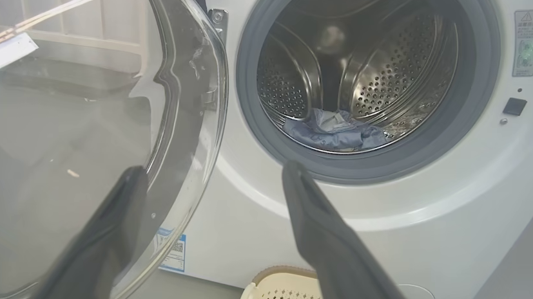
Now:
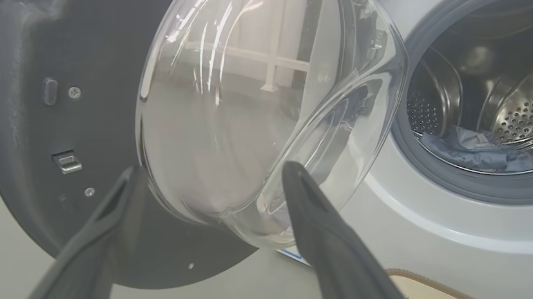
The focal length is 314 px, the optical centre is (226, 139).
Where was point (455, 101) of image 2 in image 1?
[316, 81]
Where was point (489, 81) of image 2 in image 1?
[343, 60]
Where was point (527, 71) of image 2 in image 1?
[374, 47]
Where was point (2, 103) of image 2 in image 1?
out of view
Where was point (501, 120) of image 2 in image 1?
[357, 95]
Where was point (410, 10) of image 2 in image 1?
out of view
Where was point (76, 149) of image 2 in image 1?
out of view
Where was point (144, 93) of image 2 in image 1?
out of view
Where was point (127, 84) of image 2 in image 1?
out of view
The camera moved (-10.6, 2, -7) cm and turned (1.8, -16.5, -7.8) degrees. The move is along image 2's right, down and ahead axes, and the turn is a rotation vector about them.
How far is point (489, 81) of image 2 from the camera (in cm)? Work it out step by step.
Same point in image 1: (343, 60)
Lens distortion: too large to triangulate
Estimated depth ~ 69.9 cm
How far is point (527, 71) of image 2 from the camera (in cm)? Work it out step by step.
Same point in image 1: (374, 47)
Lens distortion: too large to triangulate
Estimated depth ~ 66.0 cm
